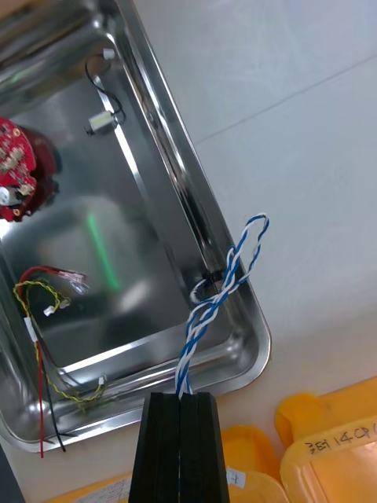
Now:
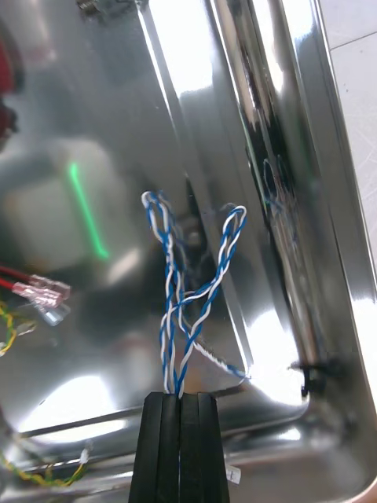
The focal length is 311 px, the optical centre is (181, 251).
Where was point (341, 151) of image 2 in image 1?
[205, 185]
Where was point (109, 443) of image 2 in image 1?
[115, 369]
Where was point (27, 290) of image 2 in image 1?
[65, 275]
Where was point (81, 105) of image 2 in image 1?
[90, 176]
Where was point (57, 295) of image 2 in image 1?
[81, 276]
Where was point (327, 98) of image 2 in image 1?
[196, 164]
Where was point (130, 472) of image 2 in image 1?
[129, 387]
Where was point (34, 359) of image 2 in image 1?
[70, 318]
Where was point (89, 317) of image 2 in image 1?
[99, 289]
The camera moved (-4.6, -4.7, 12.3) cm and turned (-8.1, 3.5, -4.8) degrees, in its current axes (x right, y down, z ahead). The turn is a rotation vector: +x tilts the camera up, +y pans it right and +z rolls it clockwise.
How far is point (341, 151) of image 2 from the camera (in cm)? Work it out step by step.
Match in image 1: (205, 185)
Lens distortion: small
With the camera's turn undone = (205, 185) rotated by (8.1, -3.5, 4.8) degrees = (194, 139)
Disparity in x = 194 − 341 = -147 px
Pixels from centre = 194 − 181 = 13 px
Depth = (focal length × move right − pixels from centre × move ahead) ÷ disparity = (311 × (-4.6) − 13 × 12.3) ÷ (-147) = (-1430.6 − 159.9) ÷ (-147) = -1590.5 ÷ (-147) = 10.8 cm
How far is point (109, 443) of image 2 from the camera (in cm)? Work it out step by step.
Match in image 1: (115, 369)
Lens distortion: small
With the camera's turn undone = (115, 369) rotated by (8.1, -3.5, 4.8) degrees = (90, 316)
Disparity in y = 316 − 443 = -127 px
Pixels from centre = 316 − 251 = 65 px
Depth = (focal length × move down − pixels from centre × move ahead) ÷ disparity = (311 × (-4.7) − 65 × 12.3) ÷ (-127) = (-1461.7 − 799.5) ÷ (-127) = -2261.2 ÷ (-127) = 17.8 cm
